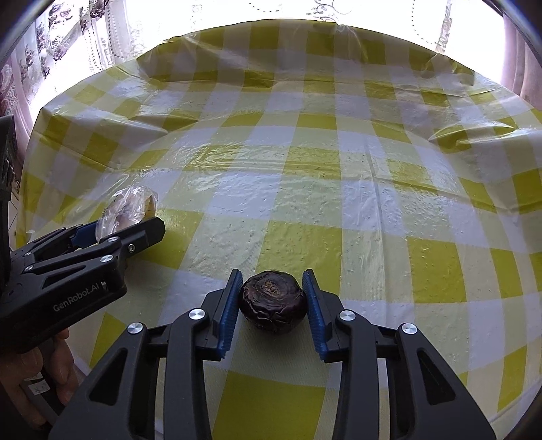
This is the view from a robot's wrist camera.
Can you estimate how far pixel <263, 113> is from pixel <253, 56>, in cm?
15.7 centimetres
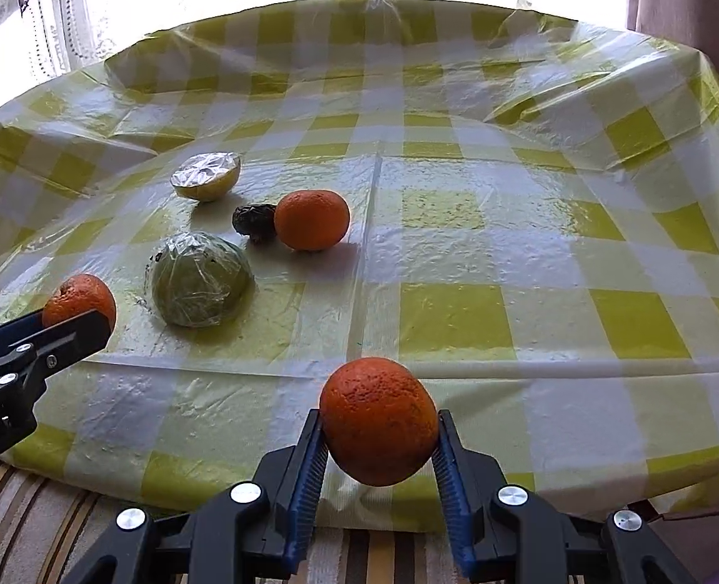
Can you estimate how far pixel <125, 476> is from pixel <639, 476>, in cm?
23.1 centimetres
